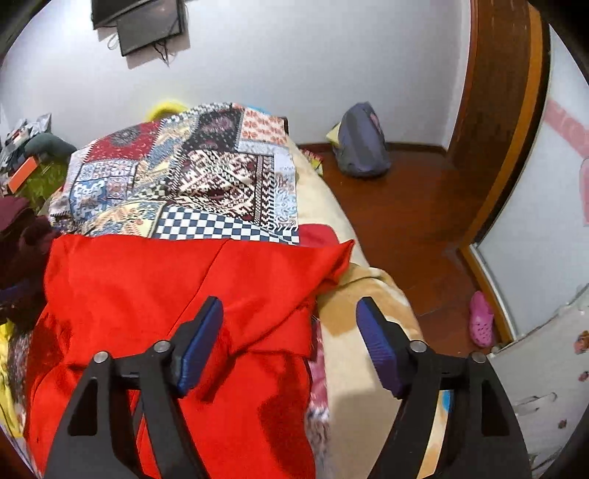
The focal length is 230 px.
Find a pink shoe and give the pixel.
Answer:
[480,321]

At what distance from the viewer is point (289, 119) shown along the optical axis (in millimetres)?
1287

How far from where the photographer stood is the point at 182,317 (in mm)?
232

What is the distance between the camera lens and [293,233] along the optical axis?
15.72 inches

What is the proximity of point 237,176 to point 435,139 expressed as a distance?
182.3 centimetres

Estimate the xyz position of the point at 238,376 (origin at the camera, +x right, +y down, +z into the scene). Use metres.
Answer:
(-0.048, 0.132, 0.194)

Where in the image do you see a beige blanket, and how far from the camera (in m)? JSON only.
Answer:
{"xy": [348, 362], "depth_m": 0.210}

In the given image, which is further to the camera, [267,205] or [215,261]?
[267,205]

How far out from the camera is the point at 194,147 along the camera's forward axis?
0.465 m

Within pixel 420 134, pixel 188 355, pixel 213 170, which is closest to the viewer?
pixel 188 355

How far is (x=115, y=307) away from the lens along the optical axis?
22.9cm

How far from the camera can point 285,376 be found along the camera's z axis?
191 millimetres

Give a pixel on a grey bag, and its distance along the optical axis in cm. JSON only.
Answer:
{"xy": [362, 147], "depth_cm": 117.3}

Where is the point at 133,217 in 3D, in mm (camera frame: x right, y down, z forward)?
(-270, -47, 332)

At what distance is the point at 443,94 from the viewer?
1.116m

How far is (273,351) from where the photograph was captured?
0.664 feet

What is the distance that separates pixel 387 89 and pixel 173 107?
1374mm

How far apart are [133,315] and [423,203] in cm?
136.1

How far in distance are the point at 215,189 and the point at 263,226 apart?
0.444ft

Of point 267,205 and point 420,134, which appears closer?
point 267,205
